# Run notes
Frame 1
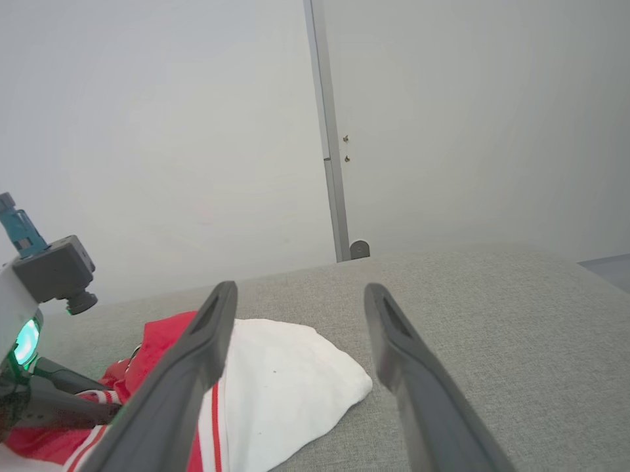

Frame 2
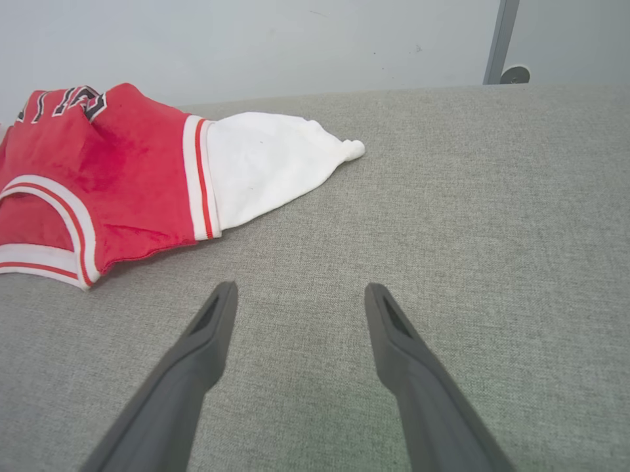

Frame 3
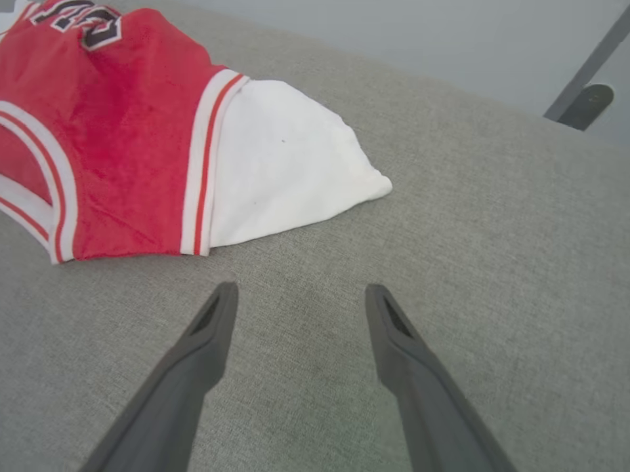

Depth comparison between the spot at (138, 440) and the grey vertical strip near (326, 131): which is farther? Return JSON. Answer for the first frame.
{"estimate": "grey vertical strip near (326, 131)"}
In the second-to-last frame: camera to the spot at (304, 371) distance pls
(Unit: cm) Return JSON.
{"estimate_cm": 15.8}
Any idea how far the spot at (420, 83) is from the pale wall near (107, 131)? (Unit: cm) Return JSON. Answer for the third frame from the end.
{"estimate_cm": 56.5}
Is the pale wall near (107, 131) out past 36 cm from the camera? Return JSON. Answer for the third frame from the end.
{"estimate": true}
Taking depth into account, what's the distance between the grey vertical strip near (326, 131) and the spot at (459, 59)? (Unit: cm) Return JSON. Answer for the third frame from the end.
{"estimate_cm": 28.6}
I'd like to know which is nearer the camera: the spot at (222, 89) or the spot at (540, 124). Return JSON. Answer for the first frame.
{"estimate": "spot at (222, 89)"}
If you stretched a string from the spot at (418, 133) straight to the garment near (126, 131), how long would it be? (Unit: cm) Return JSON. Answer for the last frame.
{"estimate_cm": 21.0}
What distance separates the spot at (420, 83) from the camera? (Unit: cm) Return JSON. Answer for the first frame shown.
{"estimate_cm": 62.4}
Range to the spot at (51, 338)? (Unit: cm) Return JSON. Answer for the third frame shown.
{"estimate_cm": 17.7}
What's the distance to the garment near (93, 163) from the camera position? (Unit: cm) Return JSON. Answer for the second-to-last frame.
{"estimate_cm": 23.2}
